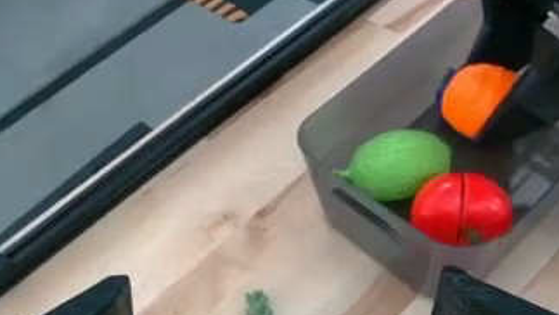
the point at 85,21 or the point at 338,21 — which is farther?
the point at 85,21

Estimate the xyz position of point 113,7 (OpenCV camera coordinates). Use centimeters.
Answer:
(-67.3, -60.0, 224.9)

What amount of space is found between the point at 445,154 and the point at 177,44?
1.740 meters

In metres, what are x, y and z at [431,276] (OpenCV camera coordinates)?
(0.089, 0.071, 0.337)

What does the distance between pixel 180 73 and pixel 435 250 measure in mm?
1690

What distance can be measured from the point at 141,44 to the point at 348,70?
65.86 inches

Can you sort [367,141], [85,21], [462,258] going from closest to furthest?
[462,258] < [367,141] < [85,21]

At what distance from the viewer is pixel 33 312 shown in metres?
0.401

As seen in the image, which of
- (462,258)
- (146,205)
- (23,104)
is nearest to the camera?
(462,258)

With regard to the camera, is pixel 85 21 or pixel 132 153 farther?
pixel 85 21

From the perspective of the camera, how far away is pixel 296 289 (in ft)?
1.271

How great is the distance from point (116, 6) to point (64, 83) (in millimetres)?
456

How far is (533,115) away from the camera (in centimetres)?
32.7

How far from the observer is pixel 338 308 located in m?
0.374

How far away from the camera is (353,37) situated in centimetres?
55.2

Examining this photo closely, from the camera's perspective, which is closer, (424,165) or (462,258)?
(462,258)

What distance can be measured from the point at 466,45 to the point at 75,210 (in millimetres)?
335

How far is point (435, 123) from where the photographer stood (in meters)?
0.460

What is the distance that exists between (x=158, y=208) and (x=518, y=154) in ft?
0.912

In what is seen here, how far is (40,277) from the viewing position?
0.420 metres

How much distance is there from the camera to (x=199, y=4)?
216.4cm

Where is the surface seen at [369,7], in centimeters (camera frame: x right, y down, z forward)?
(8.7, -14.7, 57.7)

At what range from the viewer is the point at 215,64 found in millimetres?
1908
